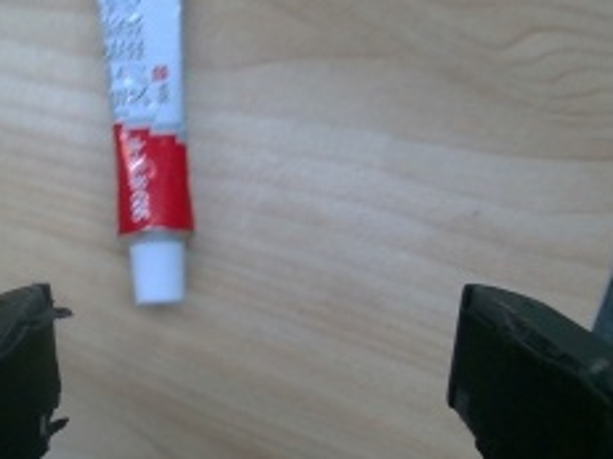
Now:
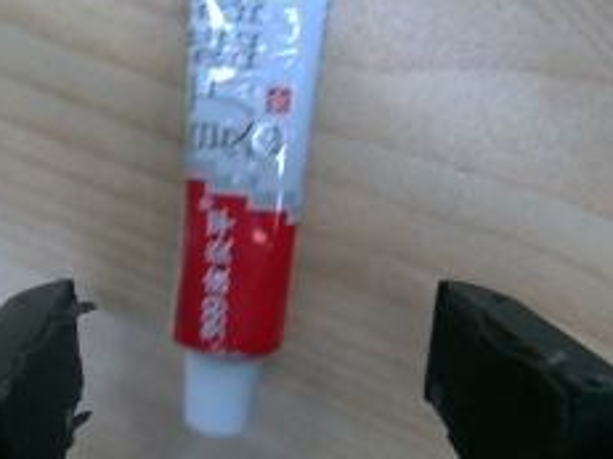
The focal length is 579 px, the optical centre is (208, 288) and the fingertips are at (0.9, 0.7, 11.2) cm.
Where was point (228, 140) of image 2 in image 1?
[133, 98]
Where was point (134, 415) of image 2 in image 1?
[104, 334]
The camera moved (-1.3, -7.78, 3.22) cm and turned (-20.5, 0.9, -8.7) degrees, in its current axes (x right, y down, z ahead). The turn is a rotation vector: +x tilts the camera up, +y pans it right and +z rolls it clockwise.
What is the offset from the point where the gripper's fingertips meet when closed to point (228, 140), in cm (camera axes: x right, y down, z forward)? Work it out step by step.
Match in image 1: (133, 98)
Lens distortion: small
Corrected for the turn = (133, 98) rotated by (20.5, -0.9, 8.7) degrees = (160, -189)
Disparity in y = -189 - 140 = -329 px
Pixels from centre = -189 - 288 = -477 px
Depth = (focal length * move down - pixels from centre * move ahead) / disparity = (579 * (-7.78) - (-477) * 3.22) / (-329) = (-4504.62 - (-1535.94)) / (-329) = -2968.68 / (-329) = 9.0 cm
Right of the camera = (x - centre x) * depth / focal length = (228 - 208) * 9.0 / 579 = 0.3 cm
Down from the camera = (y - centre y) * depth / focal length = (140 - 288) * 9.0 / 579 = -2.3 cm
Offset = (right, down, depth) - fingertips = (0.3, -2.3, 9.0) - (0.9, 0.7, 11.2) = (-0.6, -3.0, -2.2) cm
Is that point where the fingertips would close? no
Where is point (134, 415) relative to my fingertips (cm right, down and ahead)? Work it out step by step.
Match in image 1: (104, 334)
Lens distortion: small
Corrected for the turn = (104, 334) rotated by (20.5, -0.9, 8.7) degrees = (100, 105)
Disparity in y = 105 - 415 = -310 px
Pixels from centre = 105 - 288 = -183 px
Depth = (focal length * move down - pixels from centre * move ahead) / disparity = (579 * (-7.78) - (-183) * 3.22) / (-310) = (-4504.62 - (-589.26)) / (-310) = -3915.36 / (-310) = 12.6 cm
Right of the camera = (x - centre x) * depth / focal length = (134 - 208) * 12.6 / 579 = -1.6 cm
Down from the camera = (y - centre y) * depth / focal length = (415 - 288) * 12.6 / 579 = 2.8 cm
Offset = (right, down, depth) - fingertips = (-1.6, 2.8, 12.6) - (0.9, 0.7, 11.2) = (-2.5, 2.1, 1.4) cm
Is that point where the fingertips would close? no
